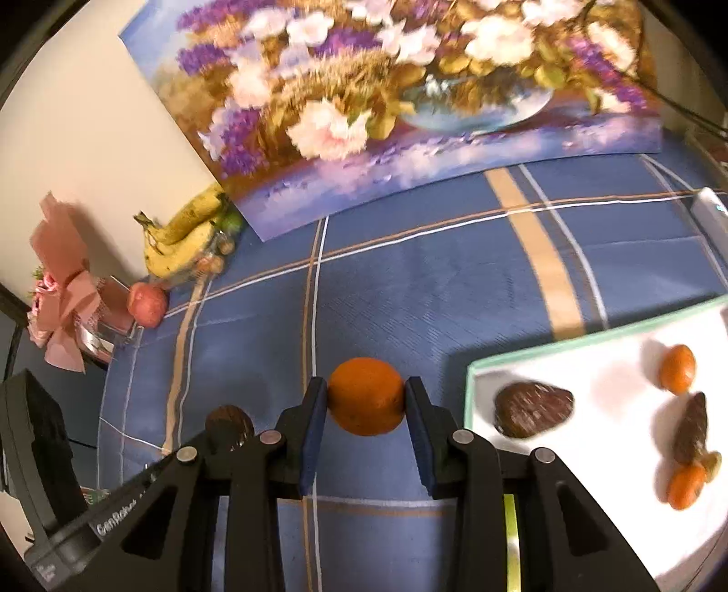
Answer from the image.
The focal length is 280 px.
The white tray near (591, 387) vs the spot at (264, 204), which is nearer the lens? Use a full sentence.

Between the white tray near (591, 387) and the spot at (264, 204), the one that comes first in depth is the white tray near (591, 387).

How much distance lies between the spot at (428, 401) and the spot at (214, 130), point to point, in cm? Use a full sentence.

distance from the spot at (428, 401) to the spot at (214, 130) is roughly 32.7 centimetres

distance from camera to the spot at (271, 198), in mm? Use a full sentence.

Along the camera's viewing axis, the spot at (271, 198) is 301 millimetres out.

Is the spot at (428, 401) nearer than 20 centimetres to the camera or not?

Yep

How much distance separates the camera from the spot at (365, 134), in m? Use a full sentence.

Looking through the camera, the spot at (365, 134) is about 0.238 metres away.

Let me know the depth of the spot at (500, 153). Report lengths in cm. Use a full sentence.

Looking through the camera, the spot at (500, 153) is about 23.5 centimetres away.

